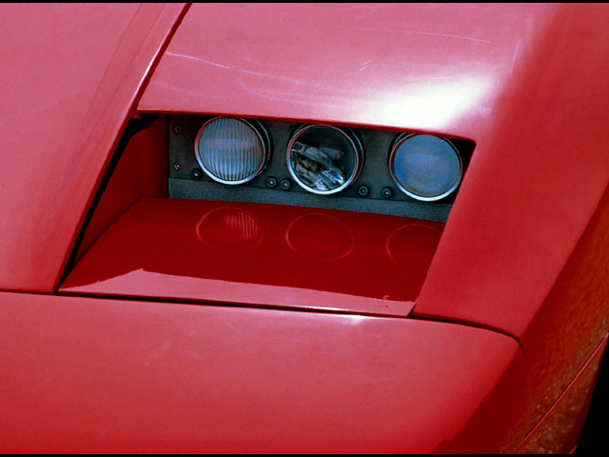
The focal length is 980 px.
Query: teleop here, will the blue tinted headlight lens seen at x=425, y=167 fit between the pads at 0.6 feet open? True or false?
Result: true
Query: Would the glass lens seen at x=323, y=159 go between two walls 0.2 feet apart? True or false?
Result: false
Query: More than 0.1 feet wide: is that true of the clear headlight lens seen at x=231, y=149? True or false?
Result: true
